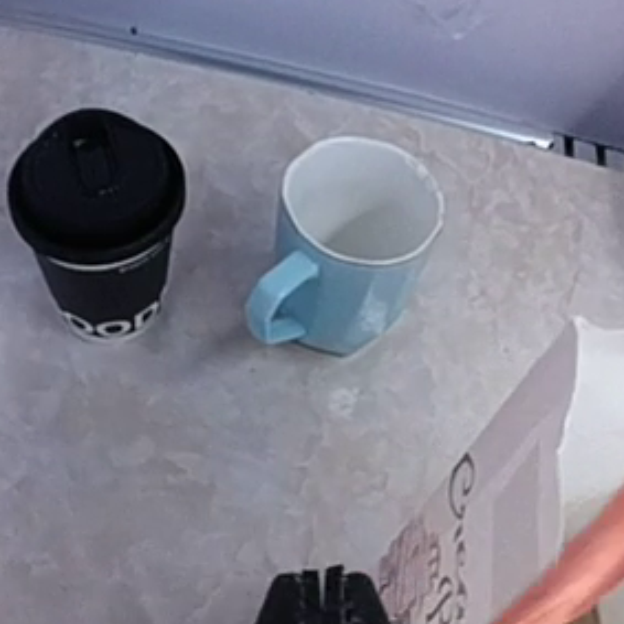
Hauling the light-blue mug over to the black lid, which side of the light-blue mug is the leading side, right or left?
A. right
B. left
B
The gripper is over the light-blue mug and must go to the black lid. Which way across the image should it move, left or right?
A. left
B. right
A
